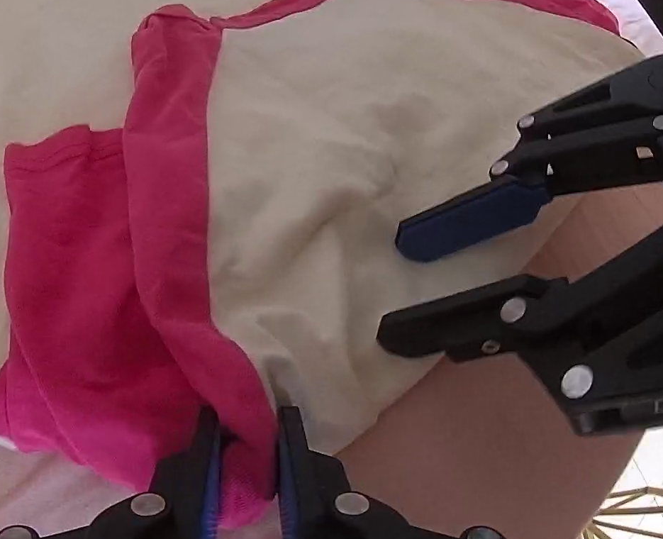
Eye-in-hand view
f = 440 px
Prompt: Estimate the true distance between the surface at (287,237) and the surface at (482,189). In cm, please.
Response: approx 6.3 cm

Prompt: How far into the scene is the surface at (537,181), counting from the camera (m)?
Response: 0.120 m or so.

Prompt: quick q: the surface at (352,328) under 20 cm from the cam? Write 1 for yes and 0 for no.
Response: 1

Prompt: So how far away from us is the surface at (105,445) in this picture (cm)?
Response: I'd say 9.4 cm.

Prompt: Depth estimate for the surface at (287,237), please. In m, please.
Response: The camera is 0.135 m from the surface at (287,237).

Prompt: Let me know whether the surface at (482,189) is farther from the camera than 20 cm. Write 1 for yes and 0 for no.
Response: 0

